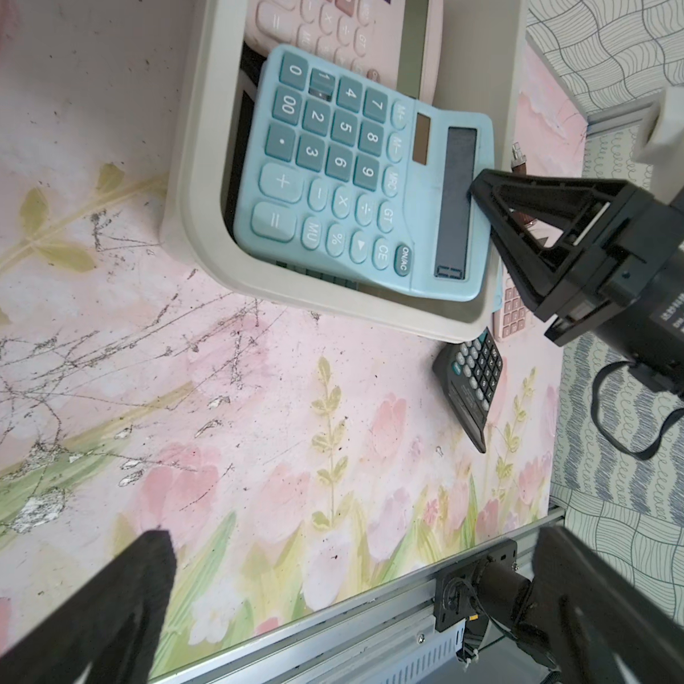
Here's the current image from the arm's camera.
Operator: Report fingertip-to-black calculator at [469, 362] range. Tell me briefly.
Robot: Close to 412 mm.
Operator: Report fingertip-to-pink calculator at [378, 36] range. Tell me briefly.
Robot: Close to 315 mm.
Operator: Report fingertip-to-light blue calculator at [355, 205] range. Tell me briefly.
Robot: Close to 183 mm.
